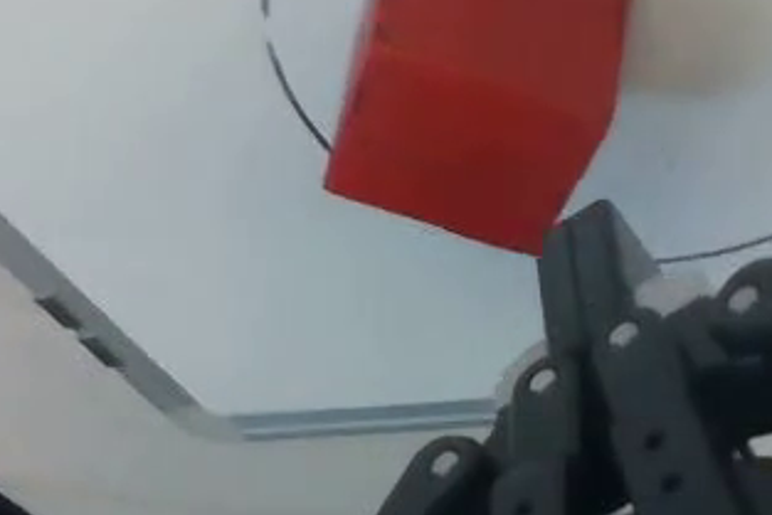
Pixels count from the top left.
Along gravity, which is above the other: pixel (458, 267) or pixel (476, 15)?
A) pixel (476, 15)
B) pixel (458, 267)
A
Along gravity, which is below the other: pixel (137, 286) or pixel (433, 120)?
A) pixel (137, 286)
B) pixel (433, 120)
A
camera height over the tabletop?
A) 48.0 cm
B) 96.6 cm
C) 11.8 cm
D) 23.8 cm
D
